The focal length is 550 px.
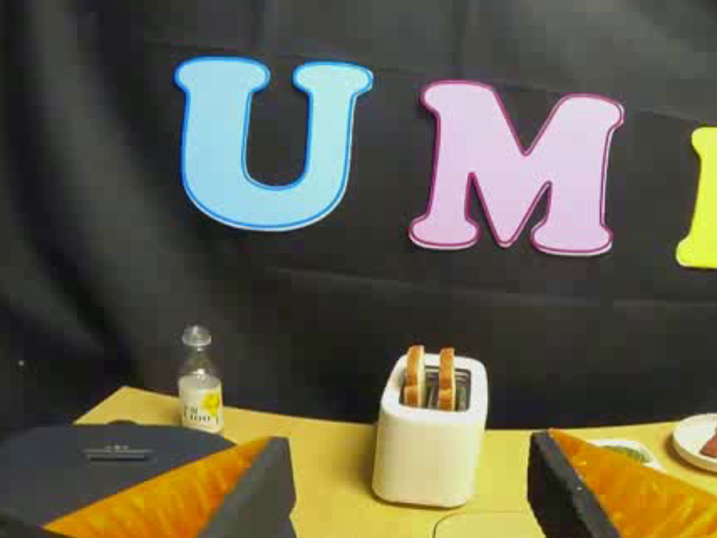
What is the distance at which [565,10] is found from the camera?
0.77m

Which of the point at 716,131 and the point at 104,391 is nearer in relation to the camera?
the point at 716,131

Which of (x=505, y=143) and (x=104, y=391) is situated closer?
(x=505, y=143)

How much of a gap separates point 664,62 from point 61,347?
4.113ft

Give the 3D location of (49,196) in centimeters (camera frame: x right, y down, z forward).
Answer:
(-55.6, -12.4, 83.8)

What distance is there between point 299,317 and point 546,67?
2.085 ft

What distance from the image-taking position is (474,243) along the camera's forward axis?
864 millimetres

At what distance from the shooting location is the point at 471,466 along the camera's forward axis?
23.73 inches

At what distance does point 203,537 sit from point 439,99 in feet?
2.75

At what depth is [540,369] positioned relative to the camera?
0.90m

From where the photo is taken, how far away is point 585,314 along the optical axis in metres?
0.88

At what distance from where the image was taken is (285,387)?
3.001 ft

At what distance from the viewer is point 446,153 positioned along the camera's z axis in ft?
2.76

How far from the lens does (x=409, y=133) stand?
2.752ft

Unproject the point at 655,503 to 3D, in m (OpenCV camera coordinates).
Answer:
(0.063, 0.062, 0.095)

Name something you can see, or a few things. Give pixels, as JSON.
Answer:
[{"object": "dark round-lidded rice cooker", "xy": [101, 471]}]

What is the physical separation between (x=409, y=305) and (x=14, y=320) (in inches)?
28.95
